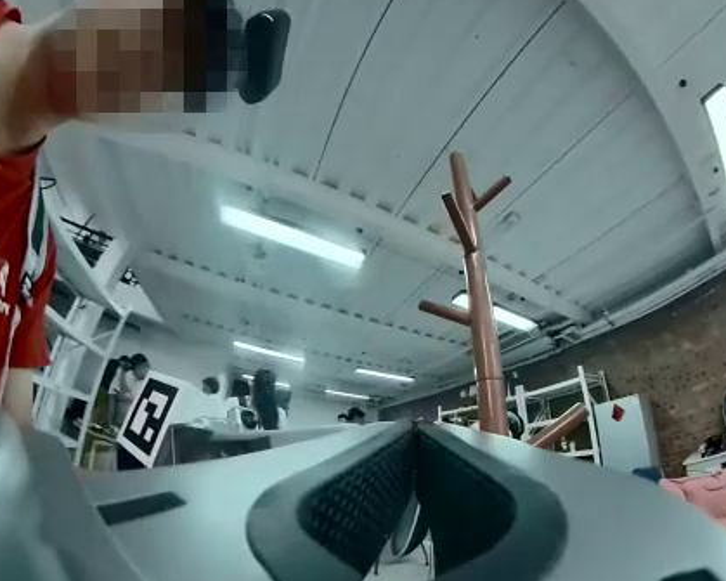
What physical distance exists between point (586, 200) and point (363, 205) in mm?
1836

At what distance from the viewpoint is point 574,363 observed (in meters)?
2.895

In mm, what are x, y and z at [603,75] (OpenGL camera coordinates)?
(1320, 1277, -829)

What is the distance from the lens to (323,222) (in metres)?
2.304

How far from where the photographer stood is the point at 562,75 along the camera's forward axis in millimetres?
940

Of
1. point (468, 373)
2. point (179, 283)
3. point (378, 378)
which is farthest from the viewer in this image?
point (378, 378)

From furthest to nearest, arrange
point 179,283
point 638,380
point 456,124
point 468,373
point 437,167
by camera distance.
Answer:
point 468,373 → point 179,283 → point 638,380 → point 437,167 → point 456,124

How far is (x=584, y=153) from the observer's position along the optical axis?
1.256m

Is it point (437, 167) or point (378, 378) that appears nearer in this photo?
point (437, 167)

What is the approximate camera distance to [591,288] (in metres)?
2.388

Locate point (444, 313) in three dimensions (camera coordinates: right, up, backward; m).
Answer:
(0.112, -0.032, -0.348)

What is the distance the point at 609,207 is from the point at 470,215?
7.269 feet

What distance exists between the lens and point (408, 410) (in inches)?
219.28

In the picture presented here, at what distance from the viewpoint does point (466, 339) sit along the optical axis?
3858 mm

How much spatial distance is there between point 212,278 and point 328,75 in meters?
2.845

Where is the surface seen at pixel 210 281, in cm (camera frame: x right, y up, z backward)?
(-201.9, 10.4, -334.6)

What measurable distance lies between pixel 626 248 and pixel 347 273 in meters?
2.986

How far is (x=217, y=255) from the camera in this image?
115.77 inches

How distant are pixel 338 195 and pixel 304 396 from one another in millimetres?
4978

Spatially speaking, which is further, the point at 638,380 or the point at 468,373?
the point at 468,373

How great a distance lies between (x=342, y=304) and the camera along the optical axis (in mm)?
3425

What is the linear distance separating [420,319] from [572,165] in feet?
8.555

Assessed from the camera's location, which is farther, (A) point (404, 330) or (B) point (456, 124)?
(A) point (404, 330)
